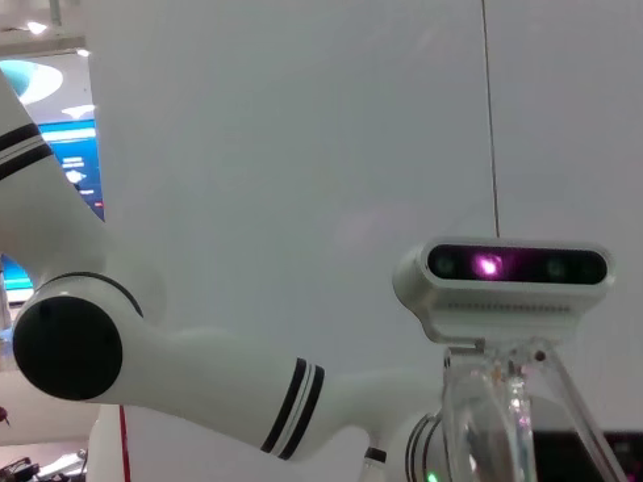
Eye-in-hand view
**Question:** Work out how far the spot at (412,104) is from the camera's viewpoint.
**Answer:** 777mm.

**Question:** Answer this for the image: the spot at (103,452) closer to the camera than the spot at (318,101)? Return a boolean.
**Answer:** False

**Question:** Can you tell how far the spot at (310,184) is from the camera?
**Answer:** 793mm.

